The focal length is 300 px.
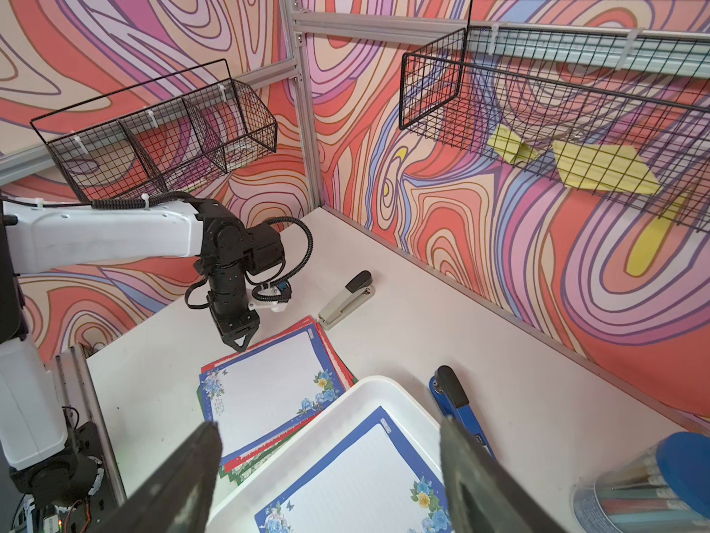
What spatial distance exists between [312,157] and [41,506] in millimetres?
863

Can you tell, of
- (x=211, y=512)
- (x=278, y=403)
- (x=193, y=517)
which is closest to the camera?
(x=193, y=517)

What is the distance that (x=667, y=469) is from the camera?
0.30m

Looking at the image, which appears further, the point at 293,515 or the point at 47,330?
the point at 47,330

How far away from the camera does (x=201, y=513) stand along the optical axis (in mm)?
81

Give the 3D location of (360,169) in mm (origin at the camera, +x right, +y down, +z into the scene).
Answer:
(12, -246, 810)

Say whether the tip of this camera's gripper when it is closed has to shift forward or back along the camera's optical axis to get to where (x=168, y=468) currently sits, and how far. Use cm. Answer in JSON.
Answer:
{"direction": "back", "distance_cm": 2.4}

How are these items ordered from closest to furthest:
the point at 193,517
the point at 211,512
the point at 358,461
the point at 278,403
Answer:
the point at 193,517
the point at 211,512
the point at 358,461
the point at 278,403

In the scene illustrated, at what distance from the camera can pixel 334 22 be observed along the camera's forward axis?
0.61 m

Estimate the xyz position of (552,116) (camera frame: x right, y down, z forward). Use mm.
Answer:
(284, -203, 455)

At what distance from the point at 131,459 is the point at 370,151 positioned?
30.29 inches

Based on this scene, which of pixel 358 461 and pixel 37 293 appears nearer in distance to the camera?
pixel 358 461

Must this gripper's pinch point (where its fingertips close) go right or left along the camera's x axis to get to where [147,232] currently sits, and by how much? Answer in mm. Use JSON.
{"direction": "left", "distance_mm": 246}

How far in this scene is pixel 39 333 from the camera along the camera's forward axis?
584 millimetres

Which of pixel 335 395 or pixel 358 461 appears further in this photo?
pixel 335 395

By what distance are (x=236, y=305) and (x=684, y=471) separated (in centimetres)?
55.7

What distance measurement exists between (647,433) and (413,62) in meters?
0.68

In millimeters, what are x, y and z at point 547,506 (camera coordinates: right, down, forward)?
(272, 318, 447)

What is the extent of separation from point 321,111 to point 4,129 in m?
0.62

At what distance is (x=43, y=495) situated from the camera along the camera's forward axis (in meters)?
0.39

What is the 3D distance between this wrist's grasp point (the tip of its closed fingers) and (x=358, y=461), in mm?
456

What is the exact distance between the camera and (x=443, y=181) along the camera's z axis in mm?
659

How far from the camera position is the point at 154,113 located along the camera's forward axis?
0.55 metres

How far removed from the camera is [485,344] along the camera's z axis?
2.040 feet

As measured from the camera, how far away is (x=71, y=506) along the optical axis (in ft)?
1.38

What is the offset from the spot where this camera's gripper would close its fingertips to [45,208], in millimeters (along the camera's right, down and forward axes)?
(-304, -104, 179)

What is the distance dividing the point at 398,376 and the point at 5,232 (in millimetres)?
566
